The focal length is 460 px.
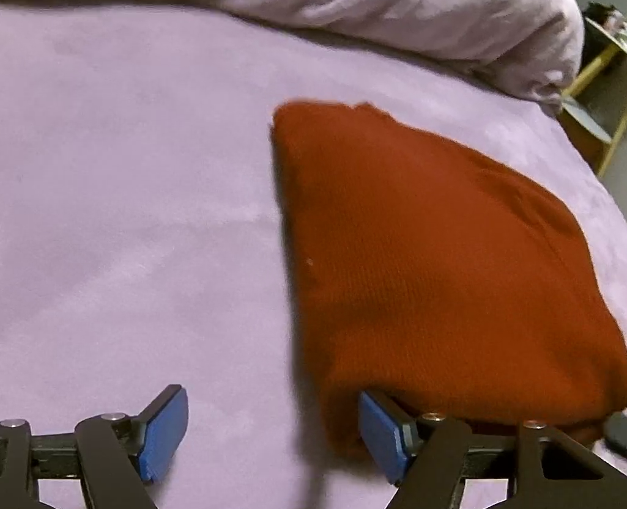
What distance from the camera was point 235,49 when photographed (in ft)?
1.379

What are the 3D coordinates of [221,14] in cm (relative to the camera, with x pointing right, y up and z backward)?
(-9.9, 27.7, -46.7)

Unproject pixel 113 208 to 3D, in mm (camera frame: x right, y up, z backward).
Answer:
(-111, 27, -238)

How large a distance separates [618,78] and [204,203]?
237.0cm

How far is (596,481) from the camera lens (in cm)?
6.4

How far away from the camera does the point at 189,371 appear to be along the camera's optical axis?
19.0cm

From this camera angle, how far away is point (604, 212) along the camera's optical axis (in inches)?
19.95

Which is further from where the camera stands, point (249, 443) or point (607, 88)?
point (607, 88)

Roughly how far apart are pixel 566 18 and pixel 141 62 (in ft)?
1.939

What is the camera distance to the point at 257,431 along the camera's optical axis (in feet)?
0.598

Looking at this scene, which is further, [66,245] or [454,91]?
[454,91]

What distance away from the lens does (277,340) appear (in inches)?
8.52

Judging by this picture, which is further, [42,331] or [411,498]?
[42,331]

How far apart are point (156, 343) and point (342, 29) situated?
46.6 cm

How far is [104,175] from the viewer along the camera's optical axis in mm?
252

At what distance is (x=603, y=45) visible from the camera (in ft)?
5.367

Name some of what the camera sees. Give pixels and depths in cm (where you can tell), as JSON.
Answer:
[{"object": "red garment", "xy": [440, 272]}, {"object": "purple bed", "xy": [23, 218], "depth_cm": 21.3}]

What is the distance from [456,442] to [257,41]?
0.455 metres
